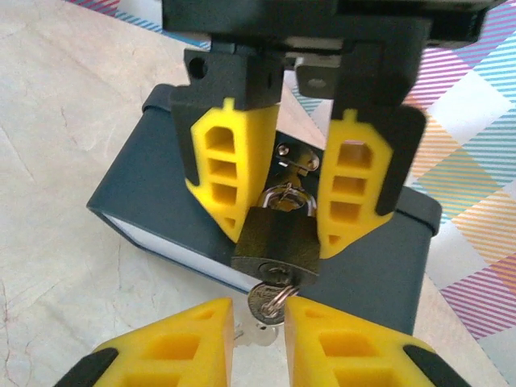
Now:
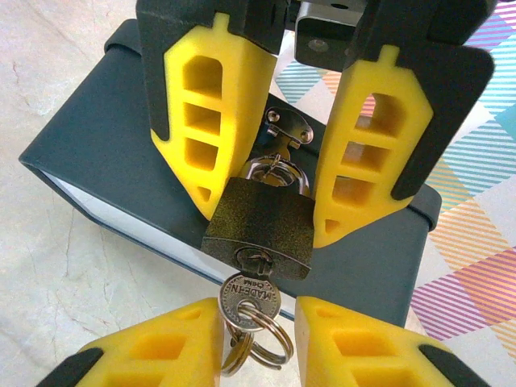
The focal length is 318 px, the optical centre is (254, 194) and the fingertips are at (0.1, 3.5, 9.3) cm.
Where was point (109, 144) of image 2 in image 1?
[152, 188]
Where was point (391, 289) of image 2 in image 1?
[400, 289]
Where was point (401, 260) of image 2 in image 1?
[408, 262]
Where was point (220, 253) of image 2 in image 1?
[246, 268]
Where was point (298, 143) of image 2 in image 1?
[306, 171]
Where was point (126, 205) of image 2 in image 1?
[168, 235]
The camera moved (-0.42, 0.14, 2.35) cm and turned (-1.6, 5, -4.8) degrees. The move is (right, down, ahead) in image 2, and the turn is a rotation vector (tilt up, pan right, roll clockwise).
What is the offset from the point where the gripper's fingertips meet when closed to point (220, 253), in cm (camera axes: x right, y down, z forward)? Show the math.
In image 1: (246, 268)
Lens distortion: small
Corrected for the turn = (246, 268) rotated by (1.6, -5, 4.8) degrees = (212, 257)
Shift in x = 212 - 220 = -8 px, too small to triangulate
Depth ~ 9.4 cm
Right of the camera = (x - centre x) * depth / focal length = (220 - 254) * 9.4 / 318 = -1.0 cm
Down from the camera = (y - centre y) * depth / focal length = (253 - 194) * 9.4 / 318 = 1.7 cm
From the fingertips = (right, down, depth) - fingertips = (-1.0, 1.7, 9.4) - (0.1, 3.5, 9.3) = (-1.1, -1.8, 0.1) cm
Is that point where the fingertips would close? maybe
